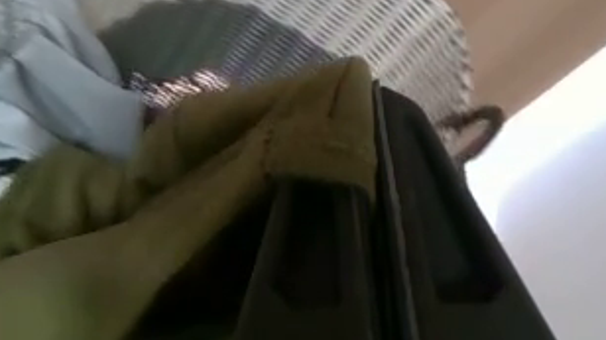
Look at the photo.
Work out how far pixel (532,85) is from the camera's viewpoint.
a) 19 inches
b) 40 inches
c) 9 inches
b
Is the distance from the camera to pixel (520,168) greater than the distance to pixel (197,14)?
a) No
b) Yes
b
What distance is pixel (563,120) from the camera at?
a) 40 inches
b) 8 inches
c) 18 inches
a
